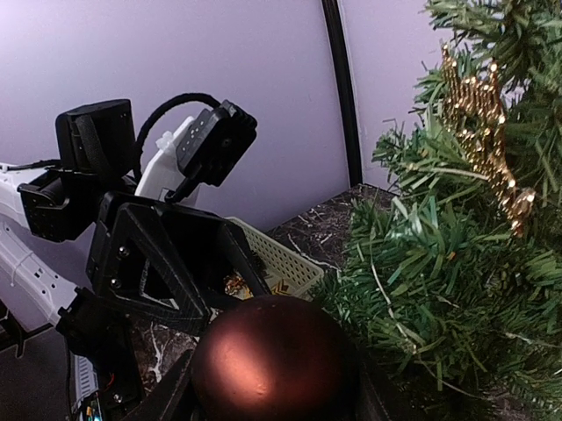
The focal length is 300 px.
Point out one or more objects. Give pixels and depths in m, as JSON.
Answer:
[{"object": "matte dark-red ball", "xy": [273, 360], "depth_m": 0.069}]

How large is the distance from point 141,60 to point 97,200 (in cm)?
39.7

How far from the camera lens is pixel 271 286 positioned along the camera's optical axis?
0.547m

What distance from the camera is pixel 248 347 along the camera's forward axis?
0.233 ft

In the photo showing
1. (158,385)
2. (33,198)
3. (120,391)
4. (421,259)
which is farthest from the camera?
(120,391)

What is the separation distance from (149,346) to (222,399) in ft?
1.597

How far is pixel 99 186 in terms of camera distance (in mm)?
235

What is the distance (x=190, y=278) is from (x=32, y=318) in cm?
67.4

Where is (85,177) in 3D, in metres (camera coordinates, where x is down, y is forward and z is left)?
(-0.030, 0.230, 0.166)

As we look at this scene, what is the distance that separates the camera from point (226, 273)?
0.212 m

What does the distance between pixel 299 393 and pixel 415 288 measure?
0.060 meters

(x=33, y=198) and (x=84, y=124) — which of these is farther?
(x=33, y=198)

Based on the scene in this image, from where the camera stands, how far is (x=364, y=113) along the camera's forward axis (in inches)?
30.23

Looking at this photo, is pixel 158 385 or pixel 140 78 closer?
pixel 158 385

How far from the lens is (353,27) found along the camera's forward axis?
2.139ft

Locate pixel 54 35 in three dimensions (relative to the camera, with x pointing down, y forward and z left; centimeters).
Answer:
(-32.7, 38.9, 40.7)

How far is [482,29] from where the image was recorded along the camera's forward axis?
0.088 m

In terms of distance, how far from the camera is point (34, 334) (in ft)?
1.670
